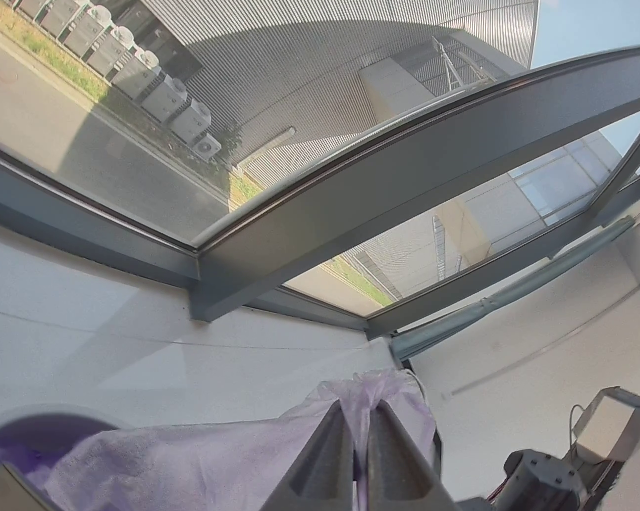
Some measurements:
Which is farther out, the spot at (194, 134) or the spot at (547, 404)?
spot at (547, 404)

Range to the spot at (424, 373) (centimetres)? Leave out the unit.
247.5

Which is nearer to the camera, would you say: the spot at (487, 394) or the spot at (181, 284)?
spot at (181, 284)

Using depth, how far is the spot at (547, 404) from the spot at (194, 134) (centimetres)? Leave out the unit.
336.2

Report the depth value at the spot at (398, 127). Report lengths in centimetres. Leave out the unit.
47.9

